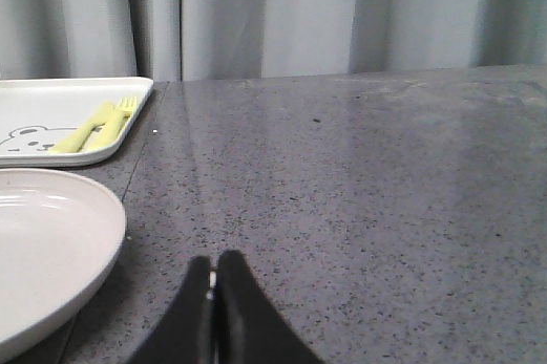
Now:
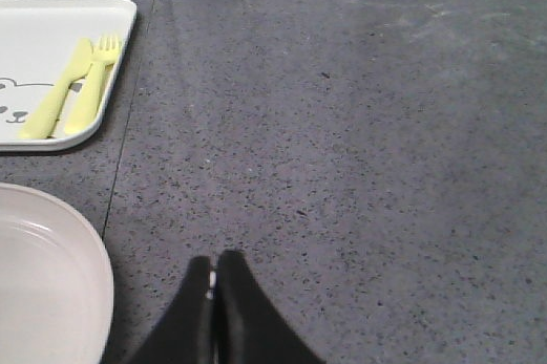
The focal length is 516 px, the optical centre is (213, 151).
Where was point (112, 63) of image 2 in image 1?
[130, 114]
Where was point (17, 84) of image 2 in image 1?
[47, 129]
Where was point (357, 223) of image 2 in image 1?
[343, 203]
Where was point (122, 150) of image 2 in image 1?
[136, 166]
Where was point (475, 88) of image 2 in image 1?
[448, 126]
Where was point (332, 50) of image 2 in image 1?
[322, 107]
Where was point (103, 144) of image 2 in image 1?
[120, 163]
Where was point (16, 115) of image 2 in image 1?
[45, 146]
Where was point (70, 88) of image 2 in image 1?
[93, 130]
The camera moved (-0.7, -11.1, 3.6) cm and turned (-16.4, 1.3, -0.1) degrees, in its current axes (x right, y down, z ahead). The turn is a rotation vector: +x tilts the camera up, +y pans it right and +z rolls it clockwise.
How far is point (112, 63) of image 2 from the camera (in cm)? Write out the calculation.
Same point in image 1: (130, 114)
Lens distortion: small
Corrected for the turn = (130, 114) rotated by (16.4, -1.3, 0.1) degrees = (112, -43)
Shift in y = -43 - 63 = -106 px
Pixels from centre = -43 - 151 = -194 px
Depth = (focal length × move down - pixels from centre × move ahead) / shift = (516 × (-11.1) - (-194) × 3.6) / (-106) = (-5727.6 - (-698.4)) / (-106) = -5029.2 / (-106) = 47.4 cm
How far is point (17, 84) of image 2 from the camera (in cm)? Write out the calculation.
Same point in image 1: (47, 129)
Lens distortion: small
Corrected for the turn = (47, 129) rotated by (16.4, -1.3, 0.1) degrees = (24, -26)
Shift in y = -26 - 84 = -110 px
Pixels from centre = -26 - 151 = -177 px
Depth = (focal length × move down - pixels from centre × move ahead) / shift = (516 × (-11.1) - (-177) × 3.6) / (-110) = (-5727.6 - (-637.2)) / (-110) = -5090.4 / (-110) = 46.3 cm
